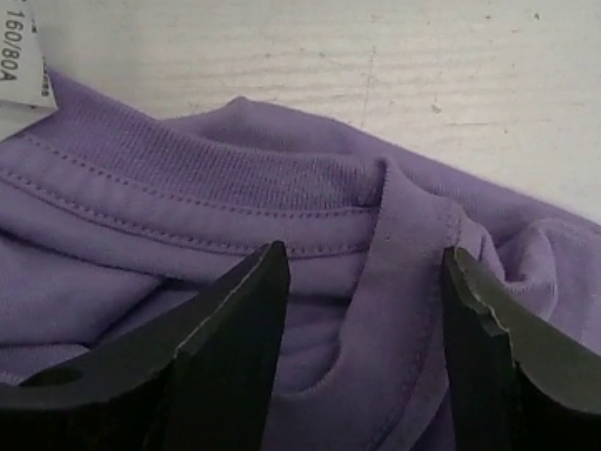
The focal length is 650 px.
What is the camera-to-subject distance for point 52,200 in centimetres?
14.6

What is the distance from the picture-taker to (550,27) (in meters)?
0.165

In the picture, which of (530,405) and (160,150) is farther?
(160,150)

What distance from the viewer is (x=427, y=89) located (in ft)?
0.538

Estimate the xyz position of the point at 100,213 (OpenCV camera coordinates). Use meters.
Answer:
(-0.042, -0.003, 0.147)

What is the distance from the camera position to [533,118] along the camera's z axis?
0.166m

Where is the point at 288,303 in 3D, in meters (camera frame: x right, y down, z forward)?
(-0.002, 0.018, 0.158)

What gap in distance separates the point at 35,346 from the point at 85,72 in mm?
62

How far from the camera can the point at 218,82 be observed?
160 mm

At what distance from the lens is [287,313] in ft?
0.499

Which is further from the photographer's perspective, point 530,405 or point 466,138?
point 466,138

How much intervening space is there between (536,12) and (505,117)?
0.030 m

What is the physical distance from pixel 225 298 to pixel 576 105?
112 millimetres

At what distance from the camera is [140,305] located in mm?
153

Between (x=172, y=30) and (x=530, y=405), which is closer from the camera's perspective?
(x=530, y=405)

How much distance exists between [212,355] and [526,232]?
0.095 metres

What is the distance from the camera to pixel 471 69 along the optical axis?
0.164 meters

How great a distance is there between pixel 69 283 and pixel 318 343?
0.056 metres

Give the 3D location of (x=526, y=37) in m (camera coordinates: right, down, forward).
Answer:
(0.060, -0.050, 0.165)

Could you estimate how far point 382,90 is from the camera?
16.3 cm

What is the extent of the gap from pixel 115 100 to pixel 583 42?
0.120 meters
